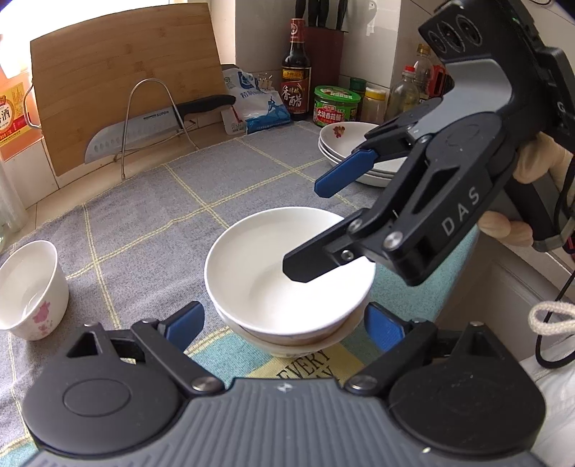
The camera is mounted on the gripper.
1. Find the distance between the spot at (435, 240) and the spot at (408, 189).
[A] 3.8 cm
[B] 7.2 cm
A
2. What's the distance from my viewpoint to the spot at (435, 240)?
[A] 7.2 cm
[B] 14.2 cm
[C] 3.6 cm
A
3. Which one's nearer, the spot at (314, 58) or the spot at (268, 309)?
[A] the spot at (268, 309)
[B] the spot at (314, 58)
A
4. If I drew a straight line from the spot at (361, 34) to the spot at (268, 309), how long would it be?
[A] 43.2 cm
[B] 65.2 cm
B
